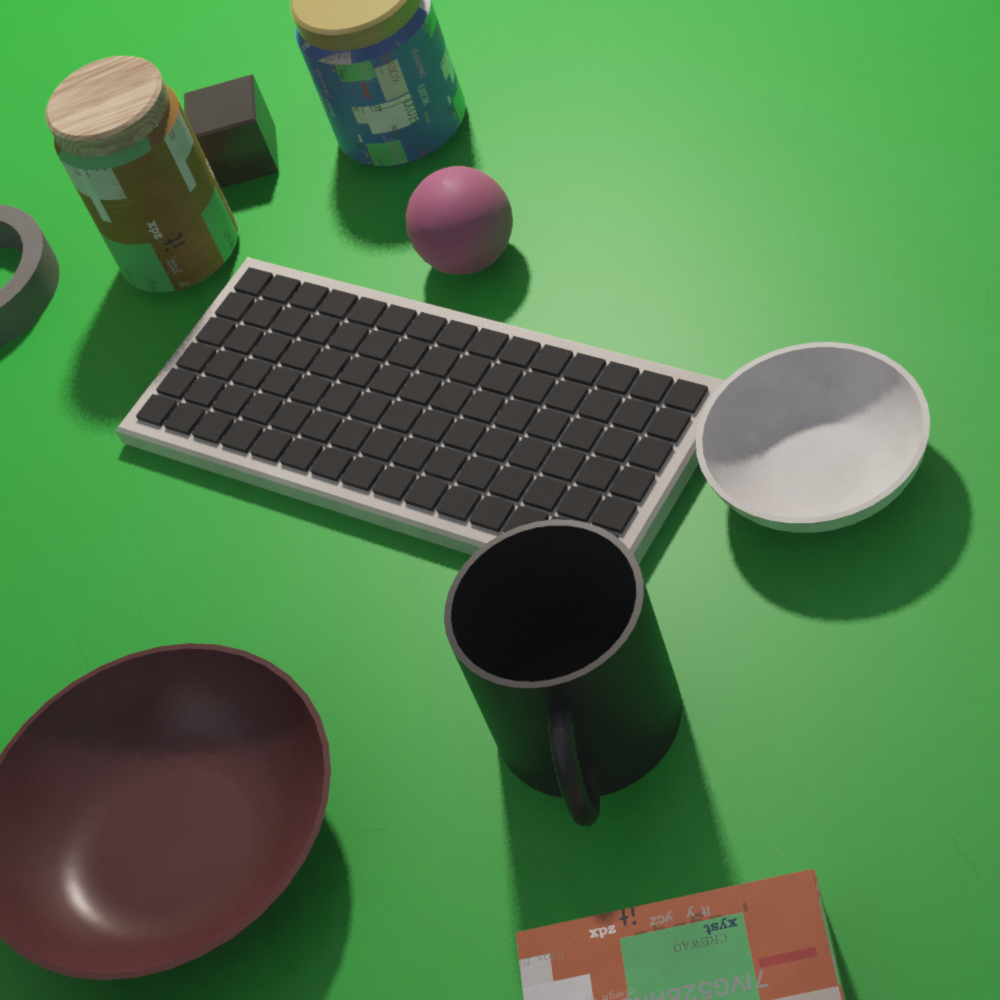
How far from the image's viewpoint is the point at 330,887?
0.927 m

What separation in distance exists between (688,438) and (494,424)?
0.325 feet

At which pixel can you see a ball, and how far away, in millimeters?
(459, 220), 1099 millimeters

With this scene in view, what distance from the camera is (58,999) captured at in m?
0.926

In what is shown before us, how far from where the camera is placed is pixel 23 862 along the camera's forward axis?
0.953 meters

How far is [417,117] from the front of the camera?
1.181 m

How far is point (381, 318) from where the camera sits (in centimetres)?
111.3

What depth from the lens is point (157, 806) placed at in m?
0.971

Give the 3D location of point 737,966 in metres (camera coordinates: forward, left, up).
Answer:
(0.821, -0.092, -0.180)

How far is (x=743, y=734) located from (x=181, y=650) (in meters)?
0.261

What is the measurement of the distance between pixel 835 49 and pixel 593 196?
162mm

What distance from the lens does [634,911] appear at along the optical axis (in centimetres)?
84.7

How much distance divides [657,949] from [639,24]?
60.5 cm

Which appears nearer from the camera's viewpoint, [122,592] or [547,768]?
[547,768]

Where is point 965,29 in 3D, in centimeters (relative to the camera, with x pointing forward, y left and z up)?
(116.5, -25.5, 25.8)

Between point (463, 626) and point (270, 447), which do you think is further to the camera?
point (270, 447)

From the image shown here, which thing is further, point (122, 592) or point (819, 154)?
point (819, 154)

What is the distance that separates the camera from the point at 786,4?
3.983 feet
